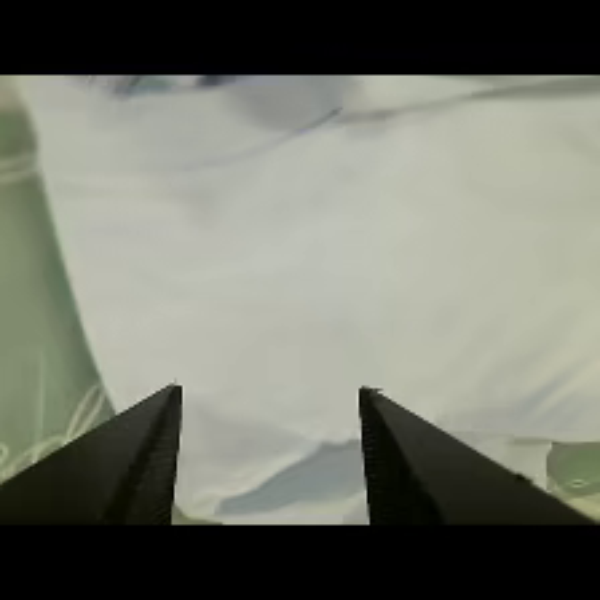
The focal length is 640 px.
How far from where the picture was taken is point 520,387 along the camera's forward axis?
0.355m

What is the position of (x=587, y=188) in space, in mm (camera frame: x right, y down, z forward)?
(135, -53, 281)

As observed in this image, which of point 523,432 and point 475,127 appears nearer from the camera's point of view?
point 475,127

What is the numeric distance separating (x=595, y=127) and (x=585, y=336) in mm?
131

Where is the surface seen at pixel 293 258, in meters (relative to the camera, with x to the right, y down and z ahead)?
(0.005, -0.020, 0.244)

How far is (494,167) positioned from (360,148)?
0.206 feet

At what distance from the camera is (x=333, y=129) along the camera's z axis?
8.61 inches

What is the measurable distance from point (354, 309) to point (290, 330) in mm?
29

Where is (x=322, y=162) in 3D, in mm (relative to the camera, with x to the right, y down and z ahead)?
(15, -52, 224)

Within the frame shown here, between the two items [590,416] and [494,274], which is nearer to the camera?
[494,274]

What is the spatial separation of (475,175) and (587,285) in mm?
112

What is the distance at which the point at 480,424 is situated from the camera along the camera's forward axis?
1.189 ft

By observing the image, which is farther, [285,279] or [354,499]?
[354,499]

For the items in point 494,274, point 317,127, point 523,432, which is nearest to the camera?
point 317,127

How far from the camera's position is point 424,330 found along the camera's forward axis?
29.5 centimetres

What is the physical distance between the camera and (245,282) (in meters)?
0.244

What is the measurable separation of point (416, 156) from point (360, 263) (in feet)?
0.154

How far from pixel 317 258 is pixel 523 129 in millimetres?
94

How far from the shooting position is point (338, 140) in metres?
0.222

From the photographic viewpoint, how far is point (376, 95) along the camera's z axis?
216 mm

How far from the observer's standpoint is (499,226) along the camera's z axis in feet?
0.901

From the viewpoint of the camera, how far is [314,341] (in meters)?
0.273

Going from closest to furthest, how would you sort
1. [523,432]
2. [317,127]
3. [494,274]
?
[317,127] → [494,274] → [523,432]
